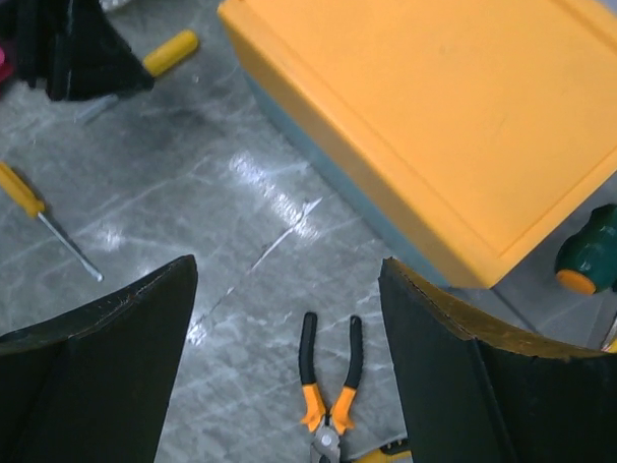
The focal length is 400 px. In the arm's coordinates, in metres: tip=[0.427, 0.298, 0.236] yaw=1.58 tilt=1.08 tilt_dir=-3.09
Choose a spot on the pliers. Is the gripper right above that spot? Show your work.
Pliers: pixel (328, 426)
Spot straight below the gripper: (316, 285)
Gap right in the image ~ 0.010 m
Gap up in the image ~ -0.115 m
Image right, in the arm's axes = (cos(yaw), sin(yaw)) = (cos(1.58), sin(1.58)) = (-0.009, 1.000)
Image up, in the arm's axes = (-sin(yaw), cos(yaw)) = (-1.000, -0.009)
Move = gap right * image right + gap up * image up = 0.010 * (-0.009, 1.000) + (-0.115) * (-1.000, -0.009) = (0.115, 0.011) m
Goal = tip + move = (0.427, 0.298) + (0.115, 0.011) = (0.542, 0.309) m
Distance to move = sqrt(0.115**2 + 0.011**2) = 0.116 m
Lined up (within 0.02 m)? 0.116 >= 0.02, so no
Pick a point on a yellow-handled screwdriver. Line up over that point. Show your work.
Yellow-handled screwdriver: pixel (10, 182)
Spot straight below the gripper: (316, 285)
Gap right in the image ~ -0.295 m
Gap up in the image ~ 0.098 m
Image right, in the arm's axes = (cos(yaw), sin(yaw)) = (cos(1.58), sin(1.58)) = (-0.009, 1.000)
Image up, in the arm's axes = (-sin(yaw), cos(yaw)) = (-1.000, -0.009)
Move = gap right * image right + gap up * image up = -0.295 * (-0.009, 1.000) + 0.098 * (-1.000, -0.009) = (-0.095, -0.296) m
Goal = tip + move = (0.427, 0.298) + (-0.095, -0.296) = (0.332, 0.002) m
Distance to move = sqrt((-0.095)**2 + (-0.296)**2) = 0.311 m
Lined up already (within 0.02 m)? 0.311 >= 0.02, so no
